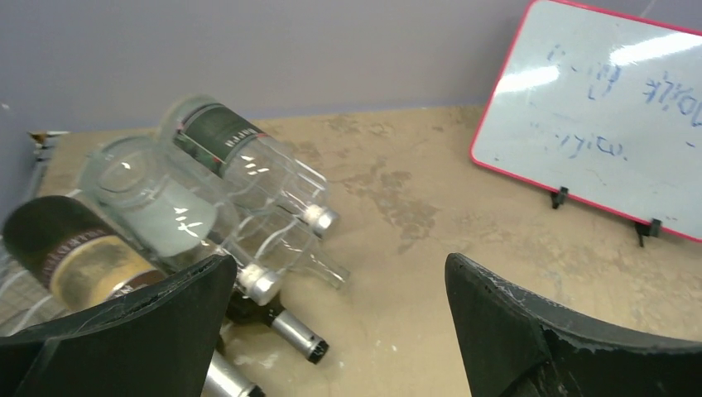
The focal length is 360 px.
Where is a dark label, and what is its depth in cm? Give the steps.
Location: (215, 132)
Endpoints: (199, 161), (234, 113)
Span in pixels = √((234 - 199)² + (161 - 113)²) = 59 px
True span ≈ 6.9 cm
Distance from the camera = focal length × true span / span in pixels = 360 × 6.9 / 59 = 42.1 cm
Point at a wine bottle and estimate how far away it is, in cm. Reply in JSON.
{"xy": [271, 314], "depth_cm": 41.4}
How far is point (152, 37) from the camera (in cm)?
54.4
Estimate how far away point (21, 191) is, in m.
0.571
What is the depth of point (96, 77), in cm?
57.1
